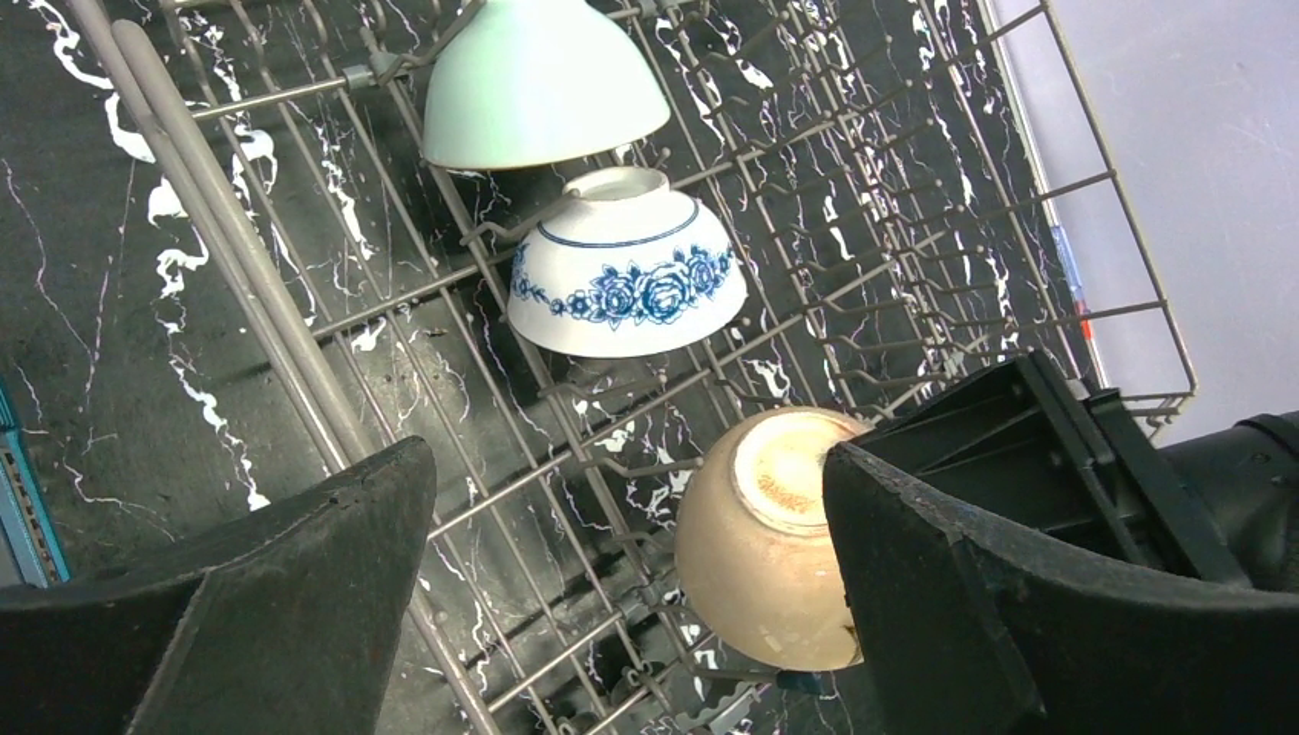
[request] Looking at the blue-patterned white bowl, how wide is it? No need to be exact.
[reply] 10 centimeters
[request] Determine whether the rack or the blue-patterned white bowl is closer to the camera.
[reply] the blue-patterned white bowl
